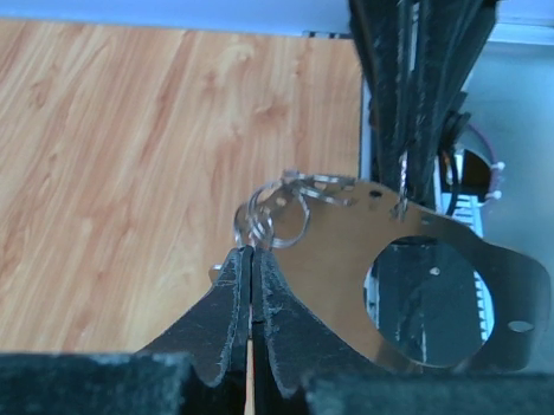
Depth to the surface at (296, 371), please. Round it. 0.07 m
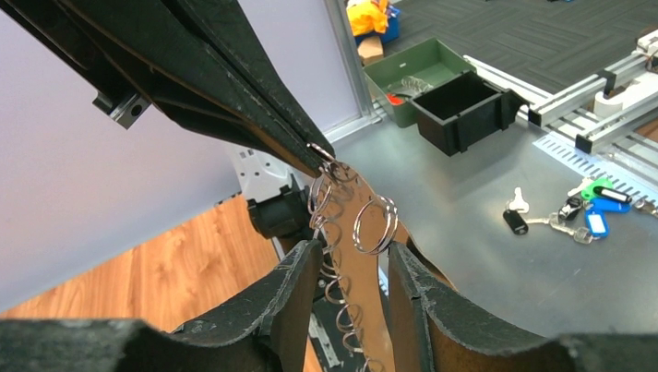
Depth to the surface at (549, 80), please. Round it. 2.19 m
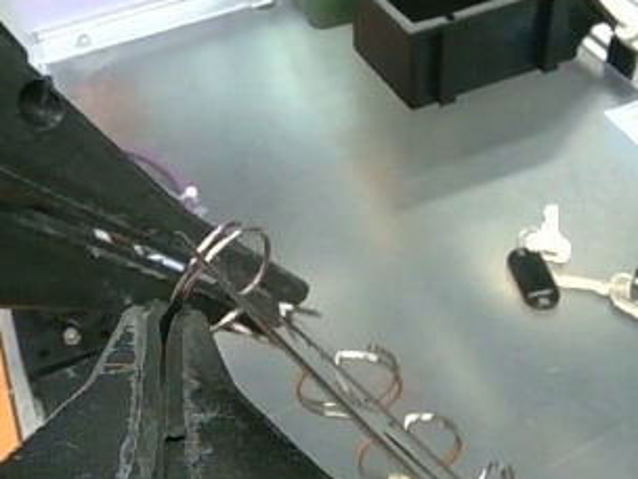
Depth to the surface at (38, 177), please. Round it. 0.15 m
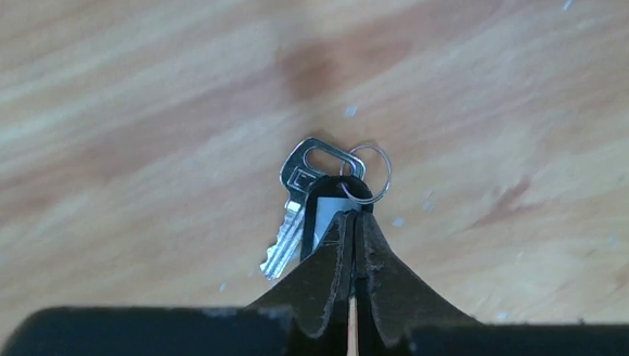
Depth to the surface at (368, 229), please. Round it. 0.13 m
